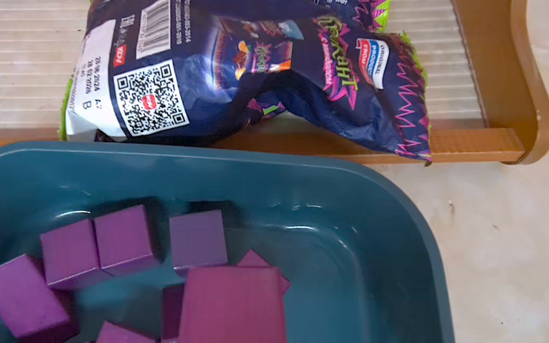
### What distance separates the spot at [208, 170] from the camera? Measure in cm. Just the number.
18.5

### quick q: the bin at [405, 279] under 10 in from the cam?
yes

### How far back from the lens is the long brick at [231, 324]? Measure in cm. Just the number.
9.2

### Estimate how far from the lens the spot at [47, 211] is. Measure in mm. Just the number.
201

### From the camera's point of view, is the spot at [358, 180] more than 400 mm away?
no

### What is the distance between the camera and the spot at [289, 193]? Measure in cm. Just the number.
20.4

